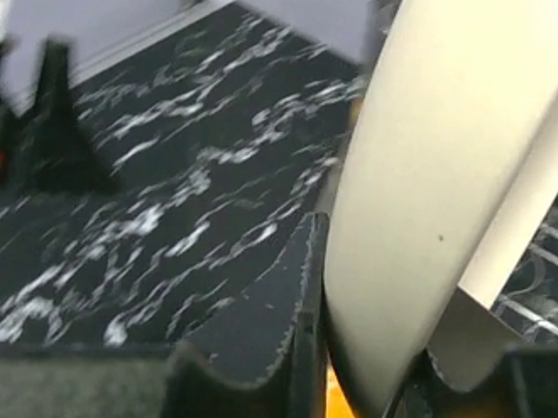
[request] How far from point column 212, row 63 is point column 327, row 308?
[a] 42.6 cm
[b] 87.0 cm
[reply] b
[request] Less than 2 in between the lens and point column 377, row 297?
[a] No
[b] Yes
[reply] a
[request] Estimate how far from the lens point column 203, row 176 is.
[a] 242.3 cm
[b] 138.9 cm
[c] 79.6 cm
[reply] c
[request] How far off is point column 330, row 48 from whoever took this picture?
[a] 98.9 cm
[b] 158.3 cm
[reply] a
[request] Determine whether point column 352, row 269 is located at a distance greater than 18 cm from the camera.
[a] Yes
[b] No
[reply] b
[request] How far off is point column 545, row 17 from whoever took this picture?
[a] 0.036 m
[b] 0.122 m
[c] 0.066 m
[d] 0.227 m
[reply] c
